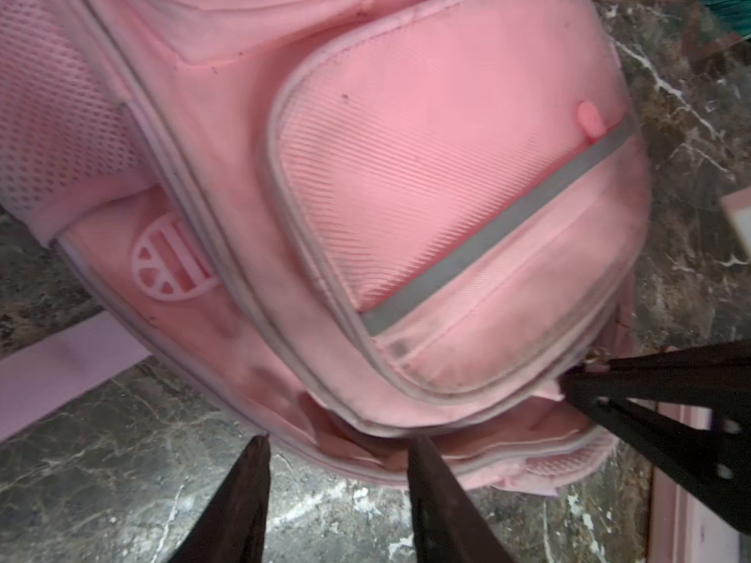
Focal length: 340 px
How far apart are the fingertips and the pink fabric at 54,368? Round it.

13 cm

